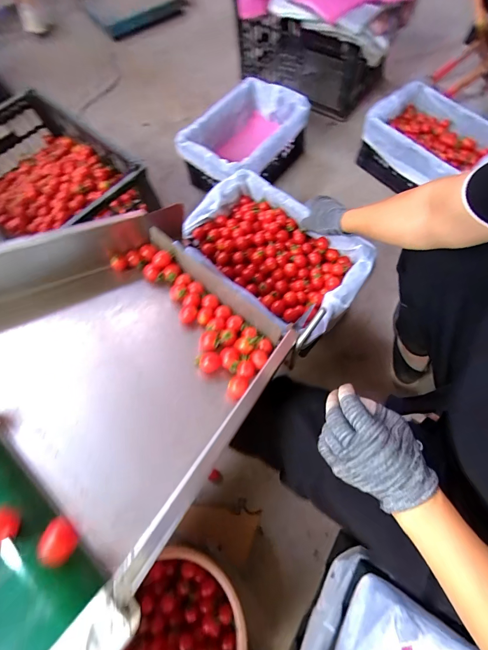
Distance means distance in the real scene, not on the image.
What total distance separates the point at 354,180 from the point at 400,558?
40.49 inches

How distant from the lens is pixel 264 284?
2.103 ft

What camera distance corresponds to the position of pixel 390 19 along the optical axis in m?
0.874

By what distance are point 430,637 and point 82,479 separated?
41.7 cm

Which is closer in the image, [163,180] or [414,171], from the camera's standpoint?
[414,171]

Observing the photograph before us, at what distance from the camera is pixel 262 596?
2.168ft

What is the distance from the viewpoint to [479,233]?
35.9 centimetres

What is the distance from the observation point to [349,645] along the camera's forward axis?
42.0 centimetres

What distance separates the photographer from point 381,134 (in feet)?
2.880

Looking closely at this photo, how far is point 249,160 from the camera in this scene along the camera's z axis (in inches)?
34.71

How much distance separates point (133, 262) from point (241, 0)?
1.032m

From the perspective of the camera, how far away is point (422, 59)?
1185mm

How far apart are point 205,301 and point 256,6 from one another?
3.725ft

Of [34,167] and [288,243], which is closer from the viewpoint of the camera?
[288,243]

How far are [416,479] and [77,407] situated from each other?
1.263ft

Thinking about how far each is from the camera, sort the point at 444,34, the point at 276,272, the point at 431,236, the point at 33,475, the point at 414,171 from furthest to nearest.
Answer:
the point at 444,34 → the point at 414,171 → the point at 276,272 → the point at 431,236 → the point at 33,475

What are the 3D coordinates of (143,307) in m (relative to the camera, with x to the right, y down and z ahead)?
(-0.160, -0.030, 0.507)

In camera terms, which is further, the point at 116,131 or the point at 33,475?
the point at 116,131

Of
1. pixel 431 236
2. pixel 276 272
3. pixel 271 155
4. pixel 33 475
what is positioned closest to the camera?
pixel 33 475

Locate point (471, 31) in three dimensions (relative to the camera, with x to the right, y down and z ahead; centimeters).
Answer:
(92.9, -120.1, 117.7)

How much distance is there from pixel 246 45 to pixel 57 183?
88.8 cm

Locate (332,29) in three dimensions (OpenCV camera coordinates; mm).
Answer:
(257, -859, 856)

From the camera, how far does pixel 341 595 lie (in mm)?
505
